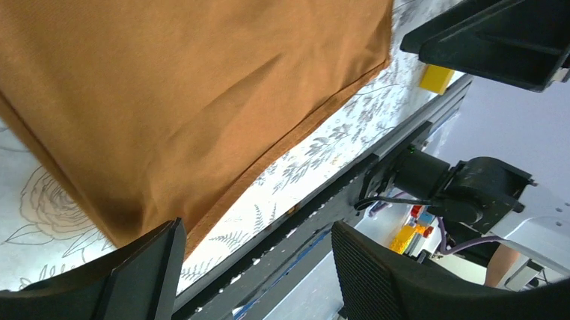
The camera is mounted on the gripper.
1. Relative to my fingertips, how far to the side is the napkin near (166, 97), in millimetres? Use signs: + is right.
-38
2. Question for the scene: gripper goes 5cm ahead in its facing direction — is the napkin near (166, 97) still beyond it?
nope
